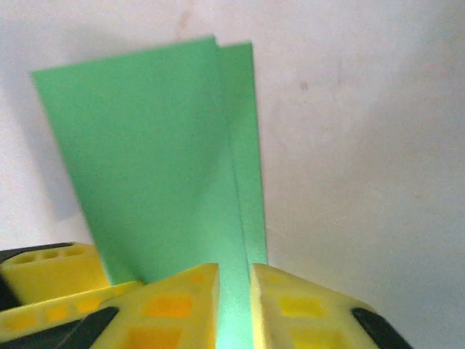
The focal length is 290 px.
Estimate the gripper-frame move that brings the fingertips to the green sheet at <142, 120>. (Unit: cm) 3.6 cm to the left, 4.2 cm up and 3.8 cm forward in the hand's frame.
